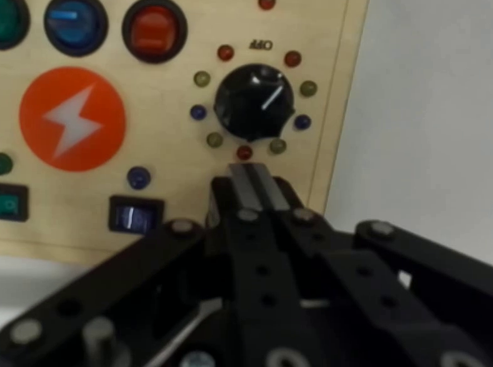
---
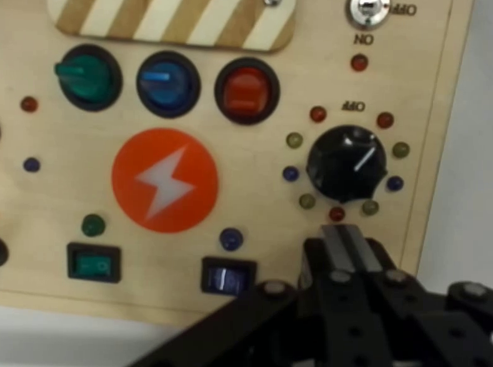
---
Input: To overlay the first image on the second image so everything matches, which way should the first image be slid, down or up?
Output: Down.
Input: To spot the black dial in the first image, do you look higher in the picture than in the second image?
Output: Yes.
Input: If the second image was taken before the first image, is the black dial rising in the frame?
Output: Yes.
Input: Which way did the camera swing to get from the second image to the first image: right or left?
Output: Right.
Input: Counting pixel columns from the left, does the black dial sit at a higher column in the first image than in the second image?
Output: No.
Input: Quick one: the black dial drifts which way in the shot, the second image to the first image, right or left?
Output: Left.
